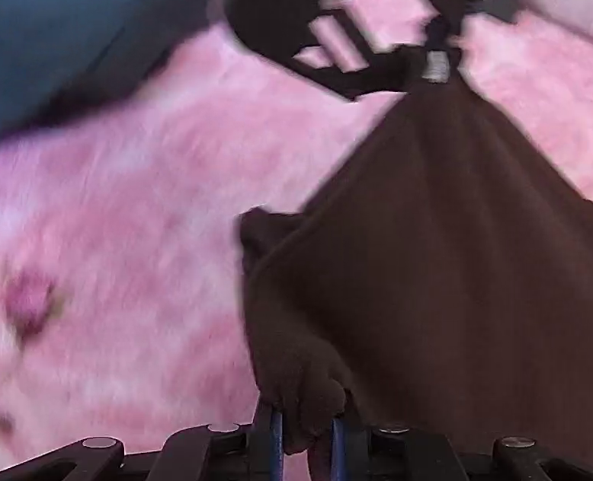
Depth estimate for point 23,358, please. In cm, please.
26.9
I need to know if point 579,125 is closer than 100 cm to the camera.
yes
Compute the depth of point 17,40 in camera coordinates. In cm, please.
39.3
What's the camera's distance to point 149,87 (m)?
0.430
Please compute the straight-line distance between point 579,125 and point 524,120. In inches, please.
2.5
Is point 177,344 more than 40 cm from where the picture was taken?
no
